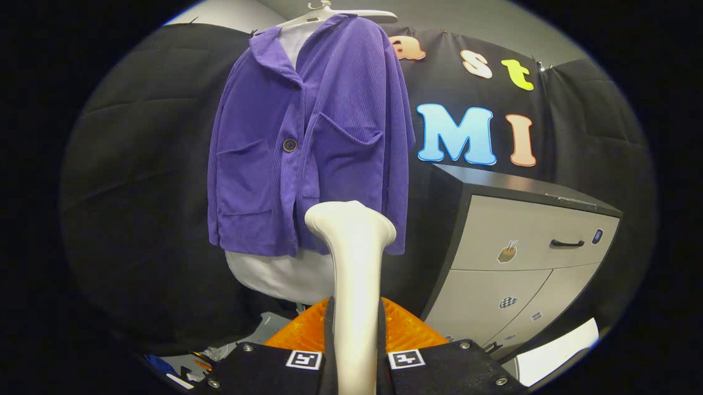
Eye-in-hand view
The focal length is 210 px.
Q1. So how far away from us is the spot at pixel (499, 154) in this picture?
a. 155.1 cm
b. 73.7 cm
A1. b. 73.7 cm

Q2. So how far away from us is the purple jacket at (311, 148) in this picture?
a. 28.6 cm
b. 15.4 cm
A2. a. 28.6 cm

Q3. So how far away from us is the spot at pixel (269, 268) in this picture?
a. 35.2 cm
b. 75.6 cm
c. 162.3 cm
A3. a. 35.2 cm

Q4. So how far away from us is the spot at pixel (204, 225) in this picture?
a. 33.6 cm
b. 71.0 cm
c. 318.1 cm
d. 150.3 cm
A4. b. 71.0 cm

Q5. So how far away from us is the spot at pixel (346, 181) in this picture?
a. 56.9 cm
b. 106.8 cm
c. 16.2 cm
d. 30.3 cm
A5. d. 30.3 cm

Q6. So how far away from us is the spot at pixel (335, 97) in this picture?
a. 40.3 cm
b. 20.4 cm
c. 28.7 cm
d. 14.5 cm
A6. c. 28.7 cm

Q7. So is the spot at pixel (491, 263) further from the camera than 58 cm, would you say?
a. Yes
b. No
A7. b. No

